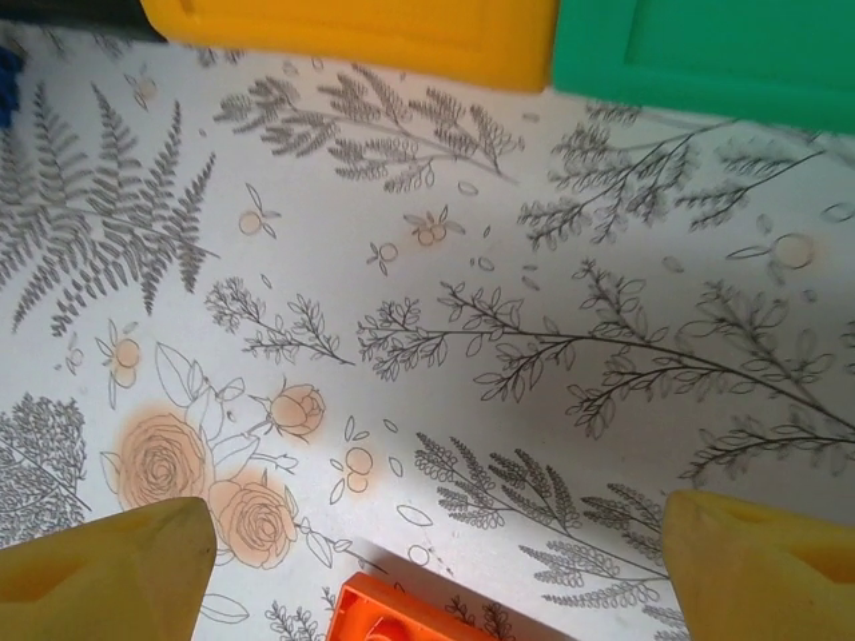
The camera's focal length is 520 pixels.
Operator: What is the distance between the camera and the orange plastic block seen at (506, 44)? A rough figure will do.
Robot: It's about 118mm away.
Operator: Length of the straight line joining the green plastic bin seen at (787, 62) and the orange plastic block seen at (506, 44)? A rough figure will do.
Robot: Roughly 56mm.
